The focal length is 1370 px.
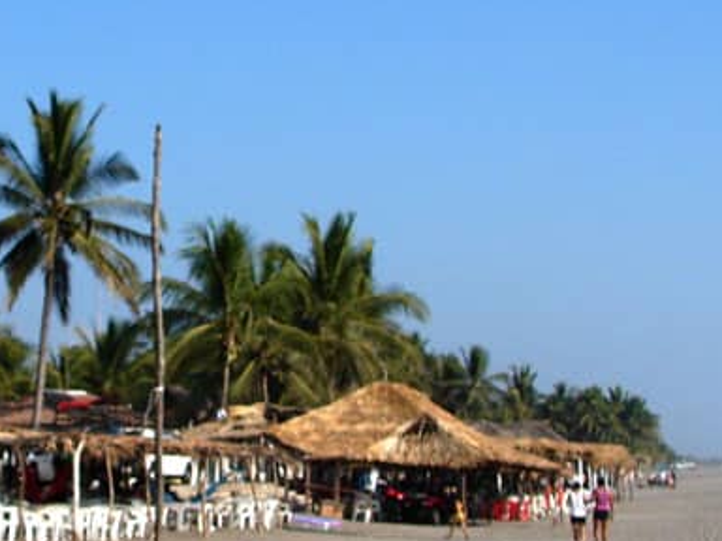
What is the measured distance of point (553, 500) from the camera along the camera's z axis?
4123 centimetres

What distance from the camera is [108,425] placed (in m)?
27.8

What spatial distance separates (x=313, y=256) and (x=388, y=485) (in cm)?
834

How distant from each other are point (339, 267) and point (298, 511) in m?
9.95

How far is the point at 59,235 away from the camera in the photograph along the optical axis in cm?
2984

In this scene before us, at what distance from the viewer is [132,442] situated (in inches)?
909

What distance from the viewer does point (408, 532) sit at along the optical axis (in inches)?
1188

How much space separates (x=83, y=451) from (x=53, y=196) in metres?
8.49

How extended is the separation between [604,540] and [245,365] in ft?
60.4

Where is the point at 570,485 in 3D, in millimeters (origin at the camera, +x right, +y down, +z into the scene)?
(6248, 6546, 42847)

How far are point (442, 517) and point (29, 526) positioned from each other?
15.0 m

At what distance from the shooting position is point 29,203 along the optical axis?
29687mm

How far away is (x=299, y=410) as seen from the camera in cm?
4036

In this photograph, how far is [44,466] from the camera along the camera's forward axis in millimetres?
30786

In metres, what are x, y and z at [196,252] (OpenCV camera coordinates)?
(-4.63, -0.51, 38.64)

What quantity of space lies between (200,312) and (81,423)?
1169 centimetres

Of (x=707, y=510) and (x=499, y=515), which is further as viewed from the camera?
(x=707, y=510)

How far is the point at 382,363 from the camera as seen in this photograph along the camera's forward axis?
4500 cm

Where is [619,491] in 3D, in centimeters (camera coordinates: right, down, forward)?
(1147, 1000, 6406)
